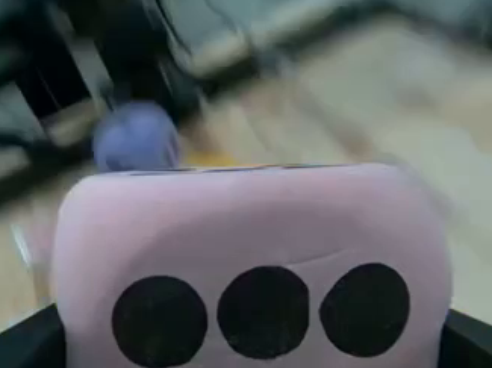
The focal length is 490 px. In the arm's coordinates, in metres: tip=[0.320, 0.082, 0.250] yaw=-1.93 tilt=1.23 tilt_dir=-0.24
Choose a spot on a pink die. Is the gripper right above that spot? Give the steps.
Pink die: at (252, 280)
Going straight down, the gripper lands at: (250, 316)
Offset right in the picture ~ 0.006 m
Offset up in the picture ~ -0.012 m (measured parallel to the ground, though from here the point appears above the landing spot)
Picture right, in the arm's axes = (cos(yaw), sin(yaw)) = (cos(-1.93), sin(-1.93)) = (-0.352, -0.936)
Picture up, in the arm's axes = (-sin(yaw), cos(yaw)) = (0.936, -0.352)
Move = offset right * picture right + offset up * picture up = 0.006 * (-0.352, -0.936) + (-0.012) * (0.936, -0.352) = (-0.013, -0.001) m
Target = tip + move = (0.320, 0.082) + (-0.013, -0.001) = (0.307, 0.081) m
Distance to move = sqrt((-0.013)**2 + (-0.001)**2) = 0.013 m
Lined up (within 0.02 m)? 0.013 < 0.02, so yes
